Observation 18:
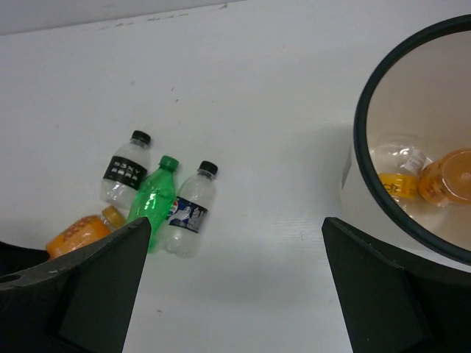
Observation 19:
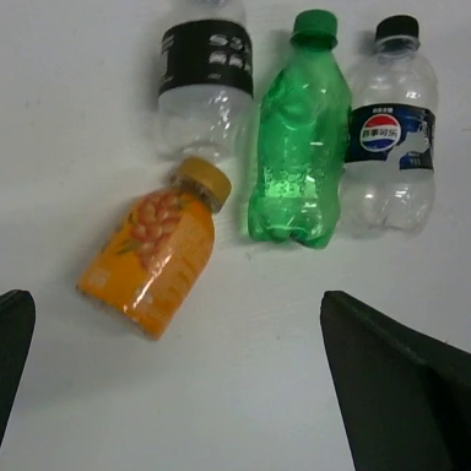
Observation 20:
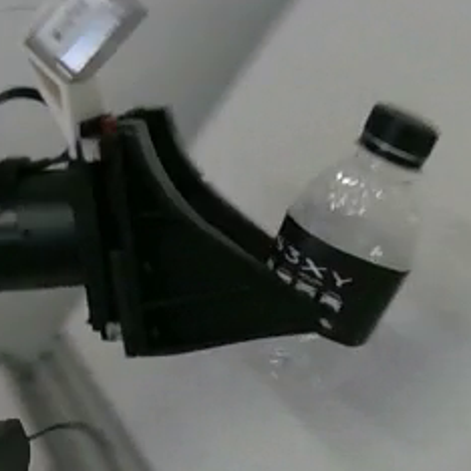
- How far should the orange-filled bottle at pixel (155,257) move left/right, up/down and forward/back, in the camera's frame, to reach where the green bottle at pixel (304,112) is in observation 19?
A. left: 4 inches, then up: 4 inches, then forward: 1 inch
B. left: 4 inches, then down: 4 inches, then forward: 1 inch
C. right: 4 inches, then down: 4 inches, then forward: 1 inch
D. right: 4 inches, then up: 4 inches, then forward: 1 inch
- D. right: 4 inches, then up: 4 inches, then forward: 1 inch
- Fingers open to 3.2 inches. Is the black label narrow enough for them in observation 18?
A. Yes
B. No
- A. Yes
